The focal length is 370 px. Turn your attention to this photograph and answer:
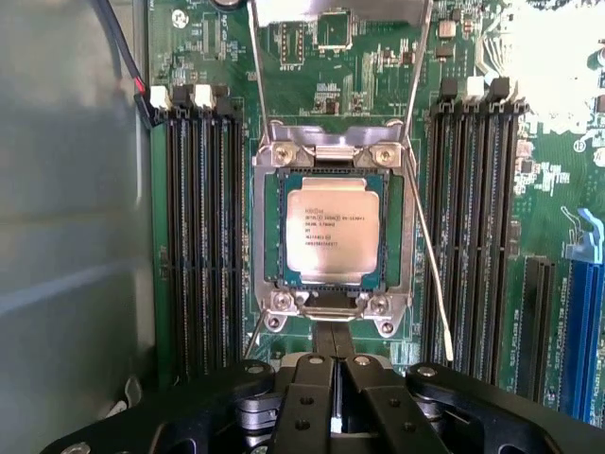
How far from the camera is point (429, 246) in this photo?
17.6 cm

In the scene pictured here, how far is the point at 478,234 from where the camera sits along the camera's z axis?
0.570 feet

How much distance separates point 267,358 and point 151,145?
123 millimetres

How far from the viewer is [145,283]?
0.630ft

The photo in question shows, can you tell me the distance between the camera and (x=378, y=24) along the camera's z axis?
0.560ft

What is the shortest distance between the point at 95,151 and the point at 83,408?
104 millimetres

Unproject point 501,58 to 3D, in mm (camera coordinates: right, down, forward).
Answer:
(91, -79, 167)

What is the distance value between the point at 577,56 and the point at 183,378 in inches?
9.62

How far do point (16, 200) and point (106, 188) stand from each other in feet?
0.151

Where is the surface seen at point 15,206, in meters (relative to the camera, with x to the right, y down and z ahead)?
(-0.087, -0.008, 0.112)

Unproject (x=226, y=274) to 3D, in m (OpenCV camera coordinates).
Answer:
(-0.038, 0.022, 0.189)

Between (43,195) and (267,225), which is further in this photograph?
(267,225)

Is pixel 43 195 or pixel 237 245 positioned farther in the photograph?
pixel 237 245

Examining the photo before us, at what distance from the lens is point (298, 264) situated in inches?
7.02

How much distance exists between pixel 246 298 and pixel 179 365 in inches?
2.06

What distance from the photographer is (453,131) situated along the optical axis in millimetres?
170

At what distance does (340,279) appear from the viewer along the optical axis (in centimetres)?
17.7

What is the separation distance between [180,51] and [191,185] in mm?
66

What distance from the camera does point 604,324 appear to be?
176 millimetres

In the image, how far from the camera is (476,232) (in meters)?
0.173
